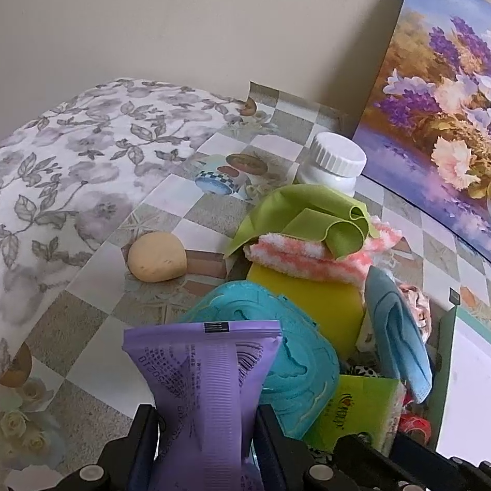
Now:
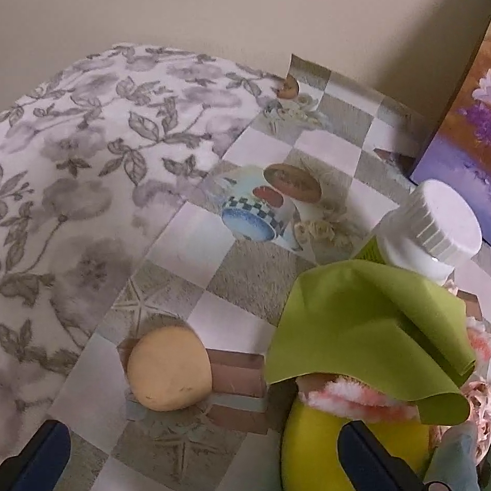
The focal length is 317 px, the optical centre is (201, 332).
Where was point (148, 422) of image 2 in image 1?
[140, 292]
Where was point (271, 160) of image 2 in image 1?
[232, 151]
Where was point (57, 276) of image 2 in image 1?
[80, 212]
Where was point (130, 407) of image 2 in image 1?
[128, 283]
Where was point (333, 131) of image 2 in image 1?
[281, 135]
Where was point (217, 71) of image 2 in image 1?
[195, 98]
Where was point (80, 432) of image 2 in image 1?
[88, 301]
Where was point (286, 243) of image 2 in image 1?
[240, 196]
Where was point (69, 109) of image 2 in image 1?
[85, 121]
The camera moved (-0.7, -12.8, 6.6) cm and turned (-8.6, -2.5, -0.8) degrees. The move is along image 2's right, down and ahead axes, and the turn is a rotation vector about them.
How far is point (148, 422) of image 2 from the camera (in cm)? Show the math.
Match in image 1: (140, 292)
Lens distortion: small
With the camera's turn undone = (140, 292) rotated by (8.6, 2.5, 0.8) degrees = (154, 242)
Disparity in y = 242 - 422 = -180 px
Pixels from centre = 242 - 332 = -90 px
Depth = (focal length * move down - pixels from centre * move ahead) / disparity = (317 * (-12.8) - (-90) * 6.6) / (-180) = (-4057.6 - (-594)) / (-180) = -3463.6 / (-180) = 19.2 cm
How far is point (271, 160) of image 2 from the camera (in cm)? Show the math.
Match in image 1: (232, 151)
Lens distortion: too large to triangulate
Estimated depth ~ 25.8 cm
